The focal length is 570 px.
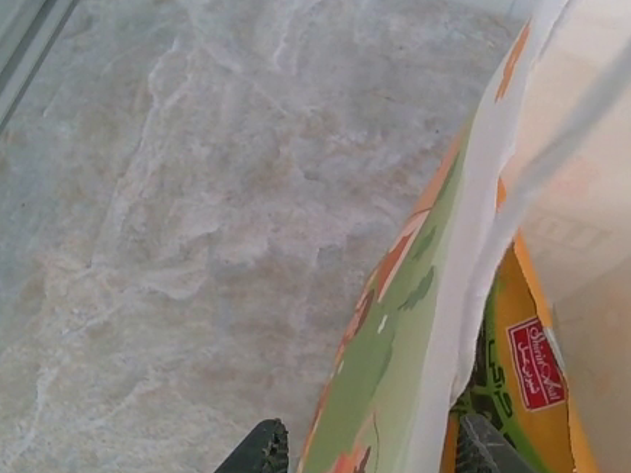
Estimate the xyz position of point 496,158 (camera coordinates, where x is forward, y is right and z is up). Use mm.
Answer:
(109, 36, 15)

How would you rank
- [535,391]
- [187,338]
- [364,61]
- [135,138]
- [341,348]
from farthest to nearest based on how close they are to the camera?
1. [364,61]
2. [135,138]
3. [187,338]
4. [341,348]
5. [535,391]

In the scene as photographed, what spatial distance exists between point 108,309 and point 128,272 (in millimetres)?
27

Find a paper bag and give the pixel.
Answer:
[382, 379]

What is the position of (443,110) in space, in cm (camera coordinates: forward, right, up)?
(46.6, 10.6, 10.4)

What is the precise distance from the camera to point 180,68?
454mm

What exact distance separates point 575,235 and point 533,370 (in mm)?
96

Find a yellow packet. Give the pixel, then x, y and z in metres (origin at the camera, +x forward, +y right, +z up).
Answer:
(527, 379), at (0.209, 0.081, -0.054)

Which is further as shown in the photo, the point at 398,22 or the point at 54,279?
the point at 398,22

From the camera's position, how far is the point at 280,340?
0.361 metres

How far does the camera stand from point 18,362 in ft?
1.112

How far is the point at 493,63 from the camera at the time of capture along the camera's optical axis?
499mm

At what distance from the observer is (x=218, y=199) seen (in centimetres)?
40.3

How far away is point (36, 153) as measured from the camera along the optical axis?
40.5 cm

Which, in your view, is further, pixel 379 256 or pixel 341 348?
pixel 379 256

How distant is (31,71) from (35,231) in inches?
5.34

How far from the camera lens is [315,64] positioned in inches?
18.60

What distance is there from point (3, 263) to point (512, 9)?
488mm

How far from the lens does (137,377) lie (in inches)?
13.45
